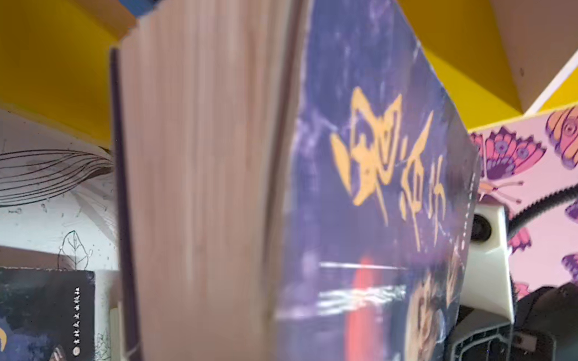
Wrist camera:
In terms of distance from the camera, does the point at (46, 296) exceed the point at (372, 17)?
Yes
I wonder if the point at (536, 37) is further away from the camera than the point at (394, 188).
Yes
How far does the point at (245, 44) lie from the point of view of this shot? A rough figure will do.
69 mm
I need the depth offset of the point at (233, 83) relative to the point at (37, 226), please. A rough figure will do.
-178 mm
